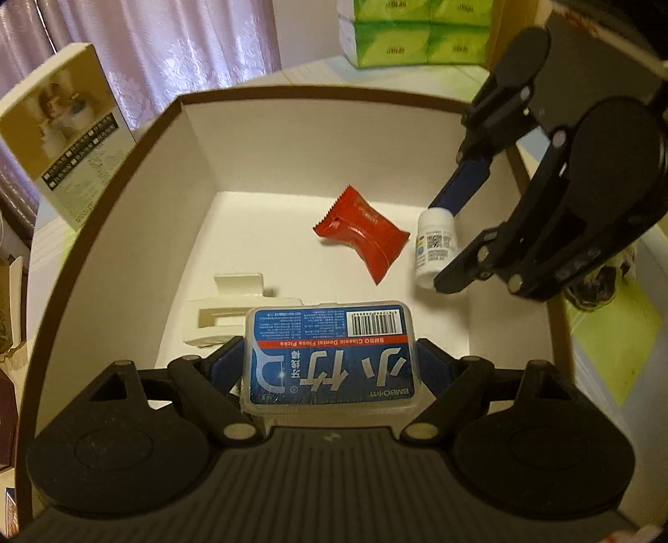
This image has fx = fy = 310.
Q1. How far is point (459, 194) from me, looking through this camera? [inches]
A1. 7.2 inches

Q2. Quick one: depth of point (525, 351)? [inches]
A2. 5.2 inches

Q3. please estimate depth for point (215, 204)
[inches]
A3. 11.3 inches

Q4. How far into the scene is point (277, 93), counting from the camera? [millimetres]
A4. 197 millimetres

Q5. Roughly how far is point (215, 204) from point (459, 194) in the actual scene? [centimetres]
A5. 22.1 centimetres

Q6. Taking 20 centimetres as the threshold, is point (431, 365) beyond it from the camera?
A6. no

